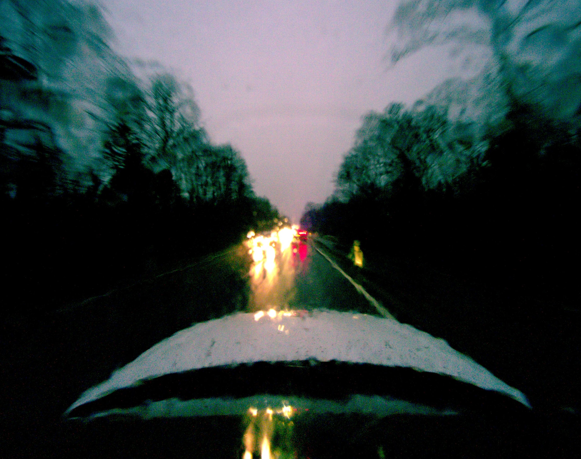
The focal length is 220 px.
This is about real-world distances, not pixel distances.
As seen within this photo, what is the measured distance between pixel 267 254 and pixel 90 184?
14.6m

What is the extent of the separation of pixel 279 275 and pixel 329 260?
4.36 m

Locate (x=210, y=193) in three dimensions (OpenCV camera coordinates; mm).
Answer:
(-12520, -5122, 32518)

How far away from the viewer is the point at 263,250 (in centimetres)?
2289

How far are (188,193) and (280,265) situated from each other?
105 ft

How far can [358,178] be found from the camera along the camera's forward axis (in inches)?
852

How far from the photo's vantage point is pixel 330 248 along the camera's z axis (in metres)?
18.5

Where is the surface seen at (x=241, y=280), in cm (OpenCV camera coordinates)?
(-160, 158, 659)

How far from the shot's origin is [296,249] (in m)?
23.8

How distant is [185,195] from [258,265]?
77.8 ft

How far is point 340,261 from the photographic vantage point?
1100 cm

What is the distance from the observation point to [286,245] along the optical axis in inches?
935

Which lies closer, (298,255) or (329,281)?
(329,281)

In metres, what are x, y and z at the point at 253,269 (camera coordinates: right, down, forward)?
(-1.57, 1.58, 8.36)

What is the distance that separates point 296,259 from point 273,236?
11.6ft

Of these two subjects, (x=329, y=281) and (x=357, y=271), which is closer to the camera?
(x=329, y=281)

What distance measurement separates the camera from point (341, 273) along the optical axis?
771cm

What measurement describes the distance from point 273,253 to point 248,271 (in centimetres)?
1517

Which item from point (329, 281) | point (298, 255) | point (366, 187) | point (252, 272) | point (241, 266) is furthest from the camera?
point (366, 187)

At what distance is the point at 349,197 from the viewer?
109ft

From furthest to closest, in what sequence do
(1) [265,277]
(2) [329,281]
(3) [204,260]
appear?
1. (3) [204,260]
2. (1) [265,277]
3. (2) [329,281]

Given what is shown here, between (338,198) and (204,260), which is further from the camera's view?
(338,198)

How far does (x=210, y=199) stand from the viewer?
32.4 metres
